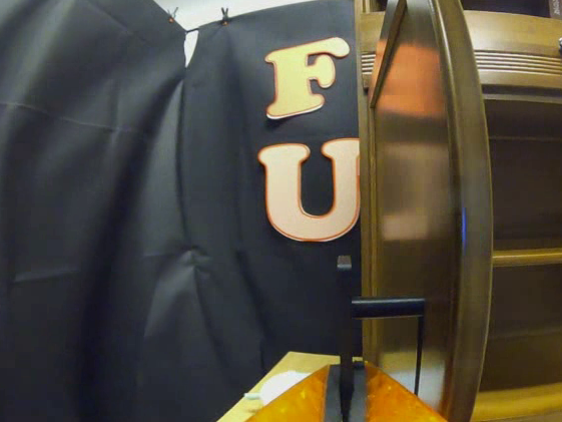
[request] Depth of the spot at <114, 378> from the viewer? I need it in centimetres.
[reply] The spot at <114, 378> sits about 67.8cm away.
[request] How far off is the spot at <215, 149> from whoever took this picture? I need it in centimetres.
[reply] About 104.2cm from the camera.
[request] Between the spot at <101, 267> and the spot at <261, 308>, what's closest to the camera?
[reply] Looks like the spot at <101, 267>.
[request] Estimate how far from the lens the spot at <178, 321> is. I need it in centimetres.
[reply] 90.2cm, roughly.
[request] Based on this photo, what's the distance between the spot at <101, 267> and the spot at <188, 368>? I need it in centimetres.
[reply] ~45.0cm
